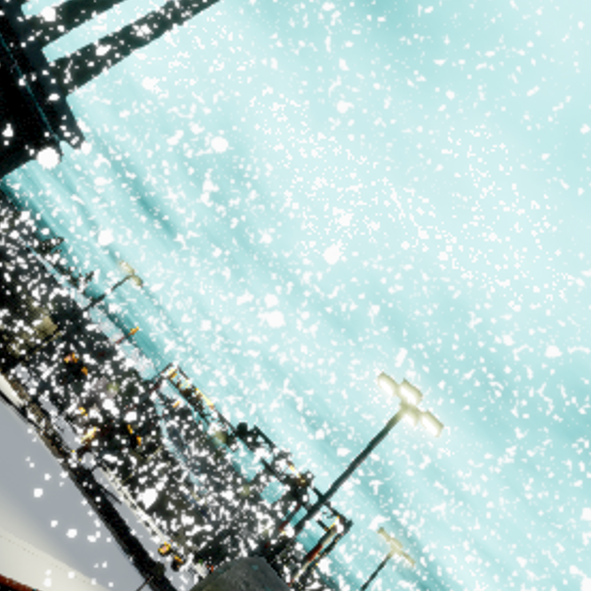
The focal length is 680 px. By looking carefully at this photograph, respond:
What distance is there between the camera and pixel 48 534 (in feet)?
84.4

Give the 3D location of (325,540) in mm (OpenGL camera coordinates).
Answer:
(1992, -12224, -39991)

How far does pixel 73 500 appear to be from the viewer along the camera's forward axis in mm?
37966

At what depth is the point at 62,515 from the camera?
1241 inches

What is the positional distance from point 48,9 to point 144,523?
69.4 metres

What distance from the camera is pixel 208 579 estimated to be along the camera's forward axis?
24.5 feet

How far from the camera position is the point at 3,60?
30.4m

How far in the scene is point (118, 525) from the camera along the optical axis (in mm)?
45356

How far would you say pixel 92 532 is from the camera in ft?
118

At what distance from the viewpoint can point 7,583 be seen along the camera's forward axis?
11.0m

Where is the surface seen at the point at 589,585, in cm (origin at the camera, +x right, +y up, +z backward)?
(340, -314, -828)

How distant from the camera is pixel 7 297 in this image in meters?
32.7

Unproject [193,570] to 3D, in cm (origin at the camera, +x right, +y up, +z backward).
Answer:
(-1027, -2832, -8524)
